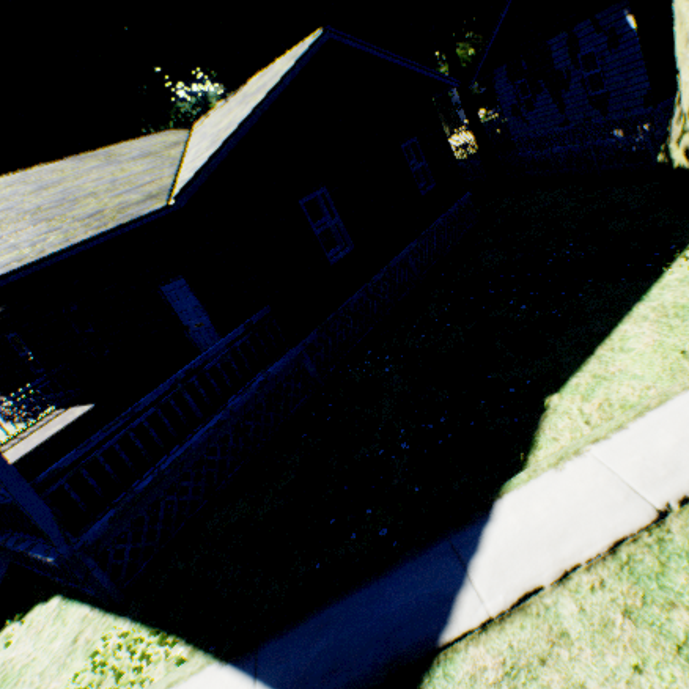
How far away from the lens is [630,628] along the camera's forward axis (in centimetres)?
367

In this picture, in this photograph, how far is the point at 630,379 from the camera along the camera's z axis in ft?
20.2

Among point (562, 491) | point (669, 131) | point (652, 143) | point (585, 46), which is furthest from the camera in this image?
point (585, 46)

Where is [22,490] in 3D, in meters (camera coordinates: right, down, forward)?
(-3.98, 1.79, 6.76)

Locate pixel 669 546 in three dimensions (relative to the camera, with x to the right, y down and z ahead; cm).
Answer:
(268, 165, 403)

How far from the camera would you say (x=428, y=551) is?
208 inches

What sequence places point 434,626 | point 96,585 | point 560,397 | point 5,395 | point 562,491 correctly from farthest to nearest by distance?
point 5,395 → point 96,585 → point 560,397 → point 562,491 → point 434,626

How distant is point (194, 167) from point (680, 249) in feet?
28.7

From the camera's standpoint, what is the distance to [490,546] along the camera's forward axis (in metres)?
4.95

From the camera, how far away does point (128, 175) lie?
1012 cm

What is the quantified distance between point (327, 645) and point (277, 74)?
10.6 meters

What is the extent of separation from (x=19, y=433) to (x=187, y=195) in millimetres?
11214

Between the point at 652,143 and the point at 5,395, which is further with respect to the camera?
the point at 5,395

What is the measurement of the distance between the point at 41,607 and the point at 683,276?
1132cm

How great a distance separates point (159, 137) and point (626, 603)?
14296 millimetres

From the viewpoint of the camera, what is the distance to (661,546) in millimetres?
4061

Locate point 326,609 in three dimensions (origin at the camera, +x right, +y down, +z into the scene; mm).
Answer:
(-155, 2677, 5315)

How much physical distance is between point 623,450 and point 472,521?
1749mm

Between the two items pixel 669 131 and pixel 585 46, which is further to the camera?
pixel 585 46

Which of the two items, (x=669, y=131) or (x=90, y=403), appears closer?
(x=669, y=131)

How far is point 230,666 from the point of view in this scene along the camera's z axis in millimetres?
5312

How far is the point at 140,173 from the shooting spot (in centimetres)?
1011

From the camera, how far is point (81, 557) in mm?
7143
